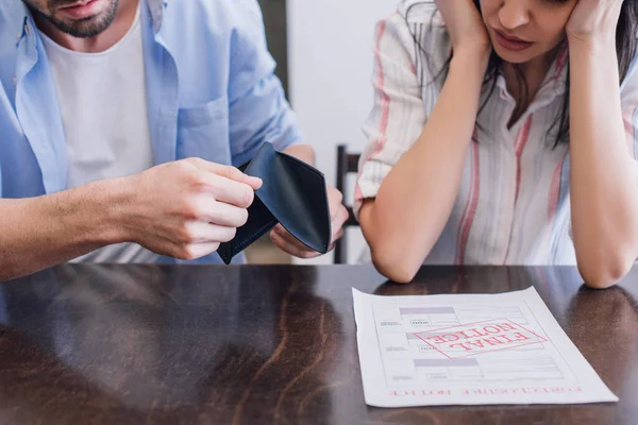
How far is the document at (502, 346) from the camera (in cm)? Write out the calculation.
Opposite edges: (362, 390), (607, 386)
Actual size ~ 28.9 cm
Size in pixels = sqrt((607 - 362)**2 + (390 - 386)**2) = 245 px
Focal length ~ 690 px
Depth = focal length * actual size / size in pixels = 690 * 28.9 / 245 = 81.4 cm
